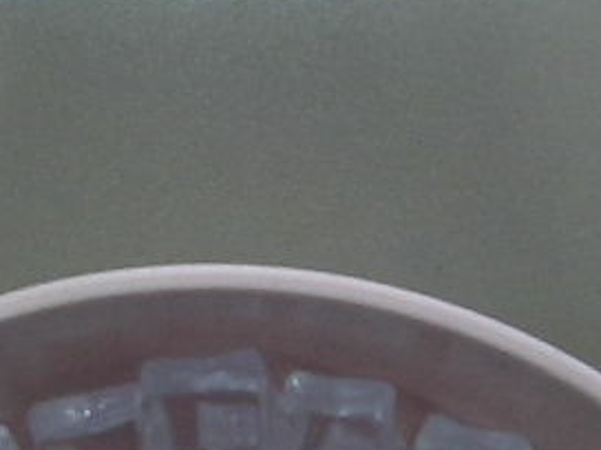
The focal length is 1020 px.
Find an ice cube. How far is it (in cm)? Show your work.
Position in the image: (202, 404)
Opposite edges: (143, 413), (269, 406)
Apparent size = √((269 - 143)² + (413 - 406)²) = 126 px
Actual size ≈ 2.3 cm
Distance from the camera = focal length · actual size / apparent size = 1020 · 2.3 / 126 = 18.6 cm
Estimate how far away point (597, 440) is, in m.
0.154
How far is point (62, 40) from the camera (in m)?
0.239
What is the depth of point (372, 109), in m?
0.238
